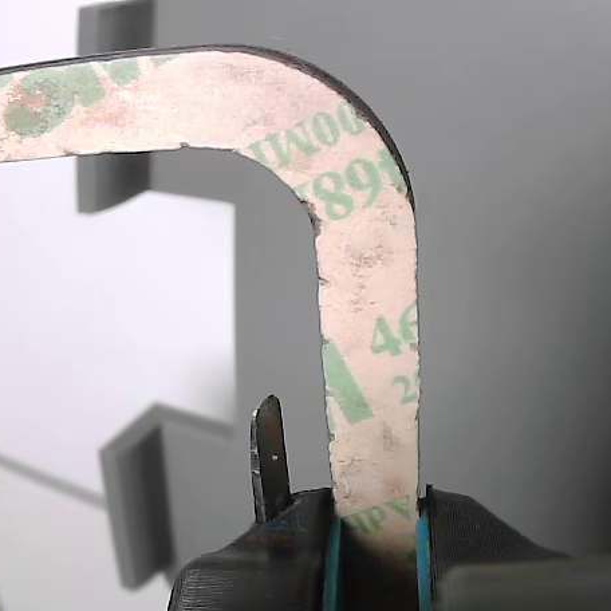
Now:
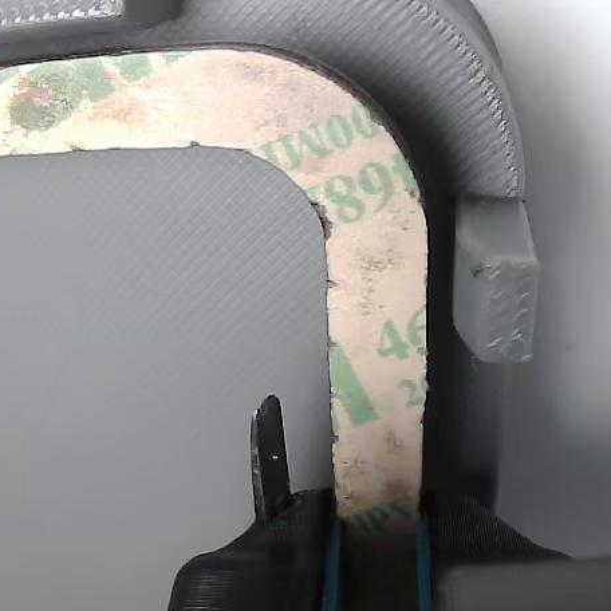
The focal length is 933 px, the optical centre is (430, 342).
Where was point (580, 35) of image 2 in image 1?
out of view
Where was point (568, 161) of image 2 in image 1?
out of view
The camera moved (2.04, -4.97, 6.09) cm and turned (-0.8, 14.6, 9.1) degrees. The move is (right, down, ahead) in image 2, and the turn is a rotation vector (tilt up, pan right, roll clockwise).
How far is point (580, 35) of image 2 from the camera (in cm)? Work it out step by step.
Match in image 1: out of view, so can't triangulate
Depth by eye ≈ 15.3 cm
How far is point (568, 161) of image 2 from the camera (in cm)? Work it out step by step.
Match in image 1: out of view, so can't triangulate
Depth by eye ≈ 16.4 cm
